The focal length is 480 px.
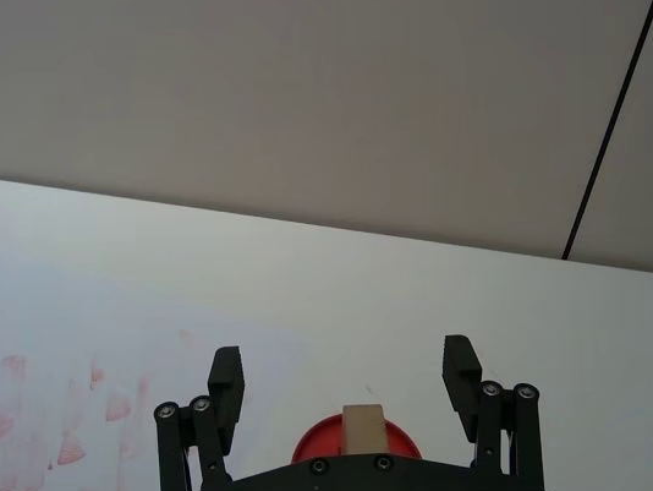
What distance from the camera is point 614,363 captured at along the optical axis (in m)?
0.313

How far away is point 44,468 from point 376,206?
0.969 ft

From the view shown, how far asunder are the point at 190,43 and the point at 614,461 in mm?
409

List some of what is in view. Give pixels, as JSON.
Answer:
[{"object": "stamp", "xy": [363, 429]}]

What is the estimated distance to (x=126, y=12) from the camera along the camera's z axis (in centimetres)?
38.3

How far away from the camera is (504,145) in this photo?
0.377 m

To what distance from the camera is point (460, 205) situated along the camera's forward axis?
0.407 metres

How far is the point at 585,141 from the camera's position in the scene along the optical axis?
1.196 ft

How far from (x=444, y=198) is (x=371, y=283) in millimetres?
109

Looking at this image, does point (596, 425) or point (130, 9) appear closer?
point (596, 425)

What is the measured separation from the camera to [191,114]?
41.4 cm

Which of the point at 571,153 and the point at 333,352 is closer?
the point at 333,352

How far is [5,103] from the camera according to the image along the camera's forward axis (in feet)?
1.454

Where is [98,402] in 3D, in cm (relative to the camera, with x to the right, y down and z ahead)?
(-12.6, 8.6, 26.8)

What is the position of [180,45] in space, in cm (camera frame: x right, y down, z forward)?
(-11.9, -16.3, 38.8)

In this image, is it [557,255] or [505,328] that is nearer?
[505,328]

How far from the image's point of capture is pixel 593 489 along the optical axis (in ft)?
0.821

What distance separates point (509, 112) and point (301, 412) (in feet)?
0.877
